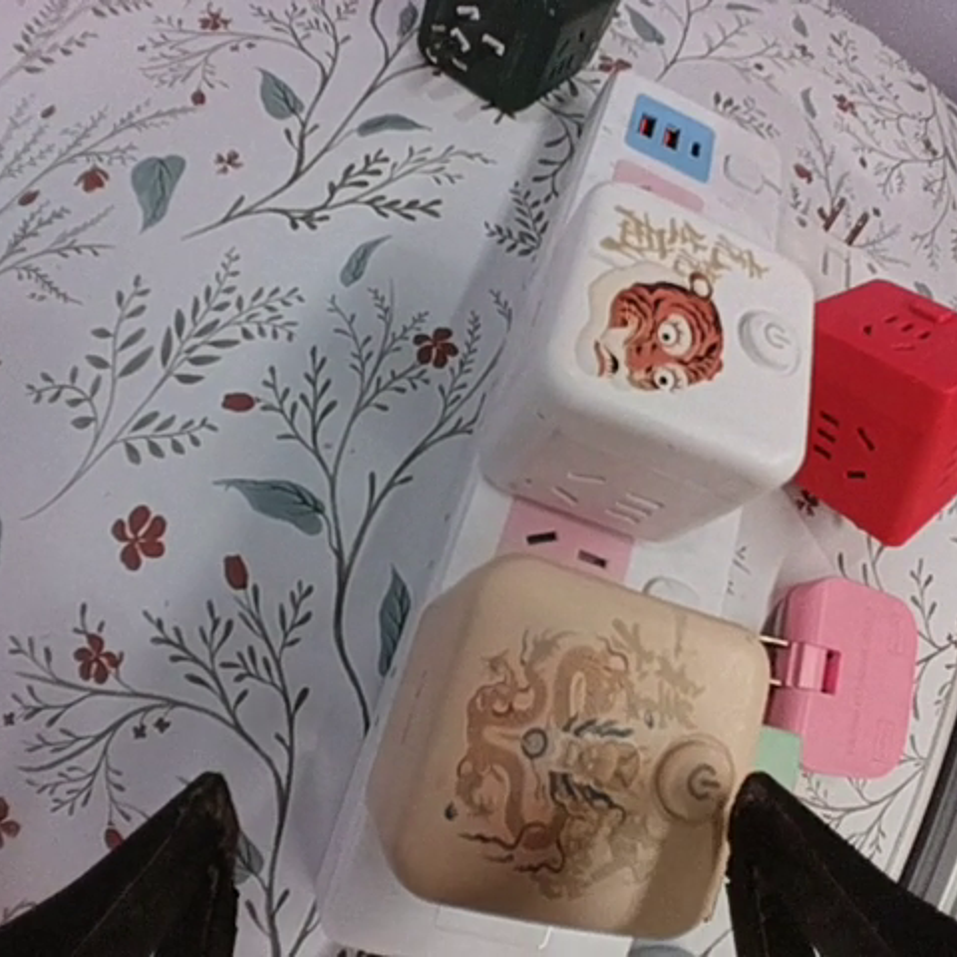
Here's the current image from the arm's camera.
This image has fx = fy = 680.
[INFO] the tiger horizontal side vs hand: right
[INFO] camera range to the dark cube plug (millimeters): 220
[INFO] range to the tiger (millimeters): 120
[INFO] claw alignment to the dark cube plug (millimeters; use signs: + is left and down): -9, -135
